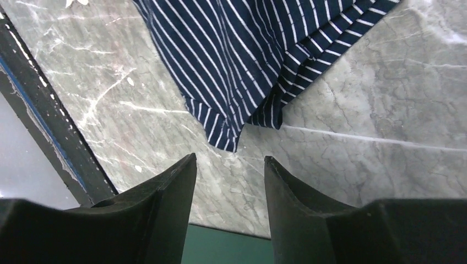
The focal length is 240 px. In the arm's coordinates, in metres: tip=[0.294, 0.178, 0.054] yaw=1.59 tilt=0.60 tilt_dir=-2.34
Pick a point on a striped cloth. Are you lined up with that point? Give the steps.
Striped cloth: at (247, 50)
Going straight down, the gripper lands at: (255, 132)
Offset right in the image ≈ 0.006 m (measured parallel to the ground, though from here the point appears left of the landing spot)
Offset up in the image ≈ 0.065 m
Image right, in the arm's axes = (cos(yaw), sin(yaw)) = (cos(1.59), sin(1.59)) = (-0.019, 1.000)
Image up, in the arm's axes = (-sin(yaw), cos(yaw)) = (-1.000, -0.019)
Move = offset right × image right + offset up × image up = 0.006 × (-0.019, 1.000) + 0.065 × (-1.000, -0.019) = (-0.065, 0.005) m
Target = tip + move = (0.294, 0.178) + (-0.065, 0.005) = (0.229, 0.183) m
Length of the move = √((-0.065)² + 0.005²) = 0.065 m
Lined up (within 0.02 m)? 0.065 ≥ 0.02, so no
